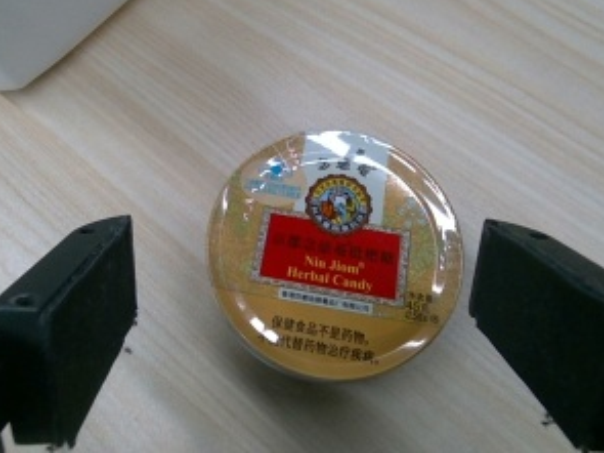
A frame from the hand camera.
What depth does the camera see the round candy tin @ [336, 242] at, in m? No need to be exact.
0.12 m
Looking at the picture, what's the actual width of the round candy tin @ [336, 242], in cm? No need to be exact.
7 cm
